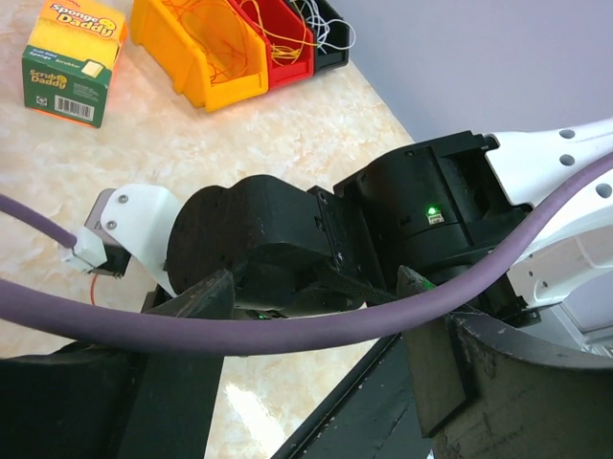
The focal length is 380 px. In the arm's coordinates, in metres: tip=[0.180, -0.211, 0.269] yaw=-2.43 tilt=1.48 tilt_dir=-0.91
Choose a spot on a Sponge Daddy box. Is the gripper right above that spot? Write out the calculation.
Sponge Daddy box: at (78, 37)
Going straight down, the gripper lands at: (268, 313)
Offset right in the picture ≈ -0.178 m
Offset up in the picture ≈ 0.304 m
Picture right, in the arm's axes = (cos(yaw), sin(yaw)) = (cos(-2.43), sin(-2.43)) = (-0.757, -0.653)
Picture up, in the arm's axes = (-sin(yaw), cos(yaw)) = (0.653, -0.757)
Move = offset right * picture right + offset up * picture up = -0.178 * (-0.757, -0.653) + 0.304 * (0.653, -0.757) = (0.333, -0.114) m
Target = tip + move = (0.180, -0.211) + (0.333, -0.114) = (0.513, -0.325) m
Length of the move = sqrt(0.333^2 + (-0.114)^2) = 0.352 m
Lined up (within 0.02 m)? 0.352 >= 0.02, so no
